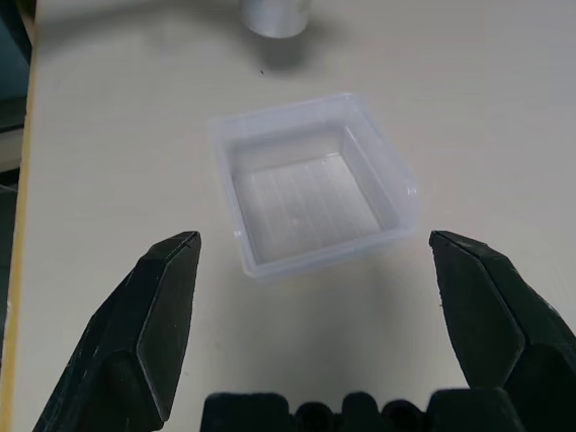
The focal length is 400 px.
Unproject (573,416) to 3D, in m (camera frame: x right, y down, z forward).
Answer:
(0.049, 0.034, 0.068)

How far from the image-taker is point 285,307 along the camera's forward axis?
211mm

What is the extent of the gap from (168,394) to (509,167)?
0.266 metres

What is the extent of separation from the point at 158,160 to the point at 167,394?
230 millimetres

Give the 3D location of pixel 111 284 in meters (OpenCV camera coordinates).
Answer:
(-0.099, 0.039, 0.222)

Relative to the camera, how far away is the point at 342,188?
26.7cm

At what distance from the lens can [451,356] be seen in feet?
0.630

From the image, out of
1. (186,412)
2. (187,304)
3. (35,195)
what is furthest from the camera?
(35,195)

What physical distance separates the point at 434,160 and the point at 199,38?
27.3 centimetres

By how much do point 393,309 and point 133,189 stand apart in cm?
18.5

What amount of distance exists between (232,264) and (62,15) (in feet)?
1.360

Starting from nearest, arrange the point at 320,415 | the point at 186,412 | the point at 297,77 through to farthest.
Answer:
the point at 320,415 → the point at 186,412 → the point at 297,77

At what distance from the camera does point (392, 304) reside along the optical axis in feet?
0.692

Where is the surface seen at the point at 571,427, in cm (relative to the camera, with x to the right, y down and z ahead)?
(4.9, 3.7, 6.9)

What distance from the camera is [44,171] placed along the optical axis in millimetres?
284

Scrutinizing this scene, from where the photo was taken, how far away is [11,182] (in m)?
1.344

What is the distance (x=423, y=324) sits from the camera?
7.98 inches

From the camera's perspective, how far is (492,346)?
3.43 inches

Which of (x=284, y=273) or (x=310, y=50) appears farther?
(x=310, y=50)

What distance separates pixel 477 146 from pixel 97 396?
0.945 feet

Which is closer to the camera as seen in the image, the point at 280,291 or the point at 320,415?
the point at 320,415

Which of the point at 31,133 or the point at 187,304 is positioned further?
the point at 31,133

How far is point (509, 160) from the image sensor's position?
27.6cm
